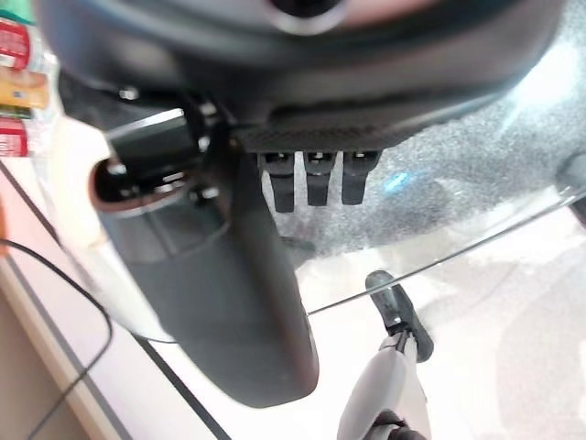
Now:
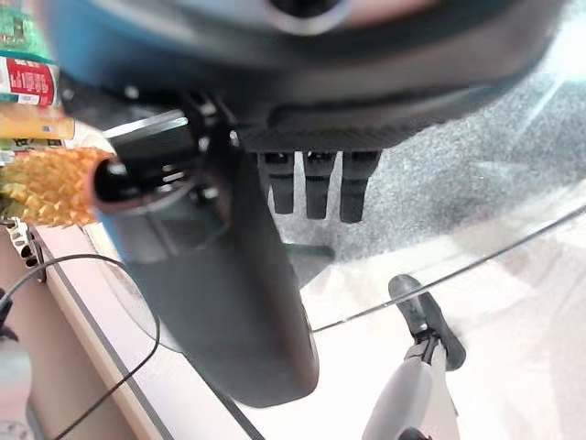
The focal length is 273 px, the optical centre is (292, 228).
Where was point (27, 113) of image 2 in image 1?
[1, 75]
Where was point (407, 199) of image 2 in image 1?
[389, 198]
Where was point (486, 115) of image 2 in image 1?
[467, 122]
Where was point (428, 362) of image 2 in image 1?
[402, 352]
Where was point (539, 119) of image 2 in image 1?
[513, 130]
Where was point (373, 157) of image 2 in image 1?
on the gripper
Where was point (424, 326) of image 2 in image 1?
[397, 320]
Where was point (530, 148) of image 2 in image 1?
[504, 156]
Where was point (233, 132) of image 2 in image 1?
on the gripper
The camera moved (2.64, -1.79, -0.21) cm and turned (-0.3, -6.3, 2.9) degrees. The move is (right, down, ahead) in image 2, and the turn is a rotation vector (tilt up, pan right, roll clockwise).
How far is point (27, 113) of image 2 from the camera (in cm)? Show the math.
Match in image 1: (1, 75)
Lens distortion: too large to triangulate
Depth ≈ 37.7 cm
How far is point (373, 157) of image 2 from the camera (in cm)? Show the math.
Match in image 1: it moves with the camera, so can't triangulate
Depth ≈ 11.4 cm
